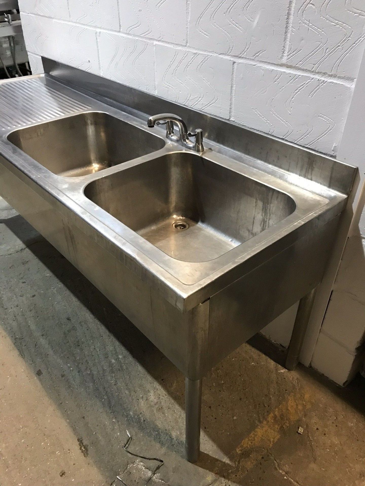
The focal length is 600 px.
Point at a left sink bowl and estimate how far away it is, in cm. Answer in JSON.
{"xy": [85, 143], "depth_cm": 241.0}
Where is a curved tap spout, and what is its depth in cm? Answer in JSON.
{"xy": [181, 130], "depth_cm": 196.4}
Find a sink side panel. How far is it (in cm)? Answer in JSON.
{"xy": [267, 292], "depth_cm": 167.7}
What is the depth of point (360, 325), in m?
1.92
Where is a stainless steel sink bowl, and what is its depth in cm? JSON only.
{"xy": [189, 204], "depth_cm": 207.5}
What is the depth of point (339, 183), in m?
1.72
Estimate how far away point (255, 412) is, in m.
2.05
